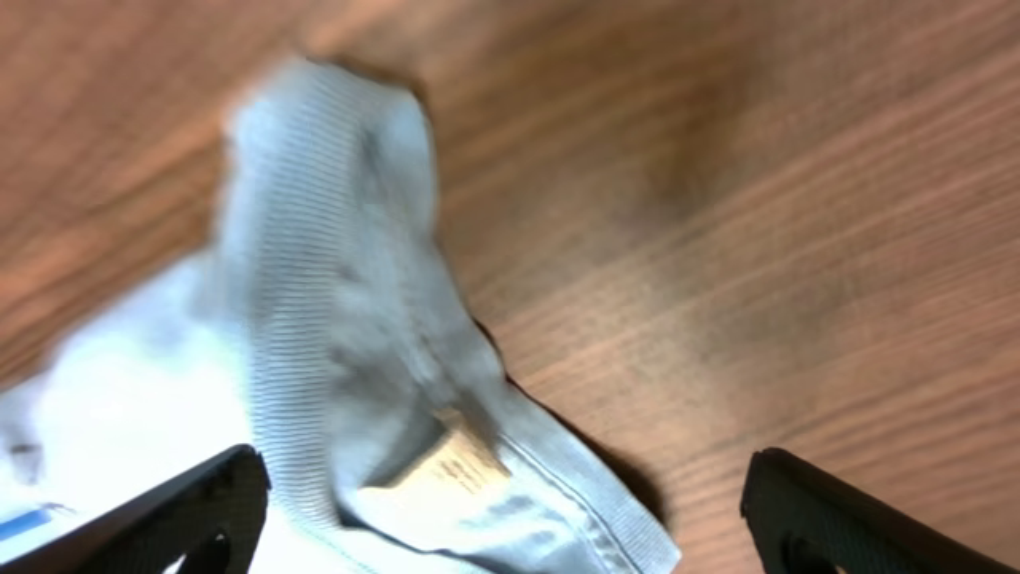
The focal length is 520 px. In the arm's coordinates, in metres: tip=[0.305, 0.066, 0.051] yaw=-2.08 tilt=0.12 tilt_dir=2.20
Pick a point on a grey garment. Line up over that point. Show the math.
Grey garment: pixel (370, 353)
Spot straight below the gripper: (517, 297)
Error right in the picture ≈ -0.041 m
Error up in the picture ≈ -0.013 m
Picture right, in the arm's axes = (cos(yaw), sin(yaw)) = (cos(-2.08), sin(-2.08)) = (-0.487, -0.873)
Picture up, in the arm's axes = (-sin(yaw), cos(yaw)) = (0.873, -0.487)
Move = error right × picture right + error up × picture up = -0.041 × (-0.487, -0.873) + (-0.013) × (0.873, -0.487) = (0.009, 0.042) m
Target = tip + move = (0.305, 0.066) + (0.009, 0.042) = (0.314, 0.108) m
Distance to move = √(0.009² + 0.042²) = 0.043 m
Lined up already (within 0.02 m)? 0.043 ≥ 0.02, so no
